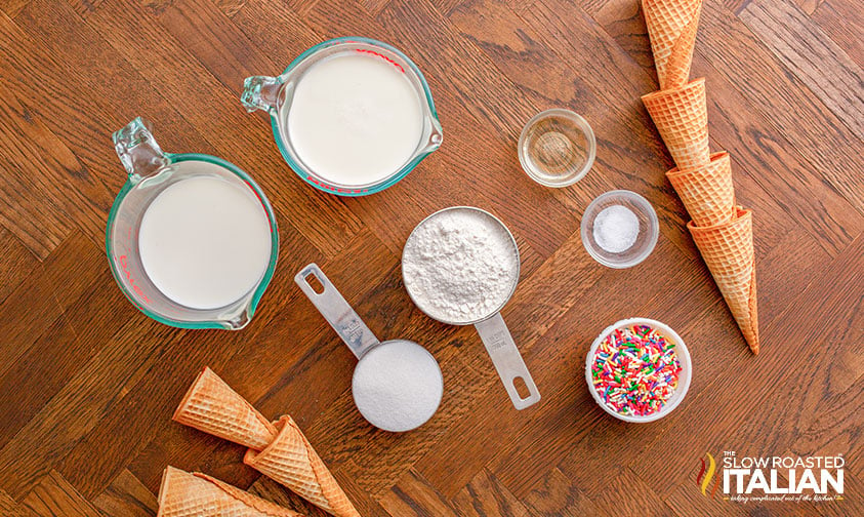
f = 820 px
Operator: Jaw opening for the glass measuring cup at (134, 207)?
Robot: 4.4 inches
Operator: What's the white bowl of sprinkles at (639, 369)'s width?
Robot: 3.1 inches
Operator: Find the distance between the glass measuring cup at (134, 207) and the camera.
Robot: 22.1 inches
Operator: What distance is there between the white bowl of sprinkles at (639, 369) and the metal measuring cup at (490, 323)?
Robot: 4.6 inches
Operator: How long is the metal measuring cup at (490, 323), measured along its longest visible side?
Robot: 6.5 inches
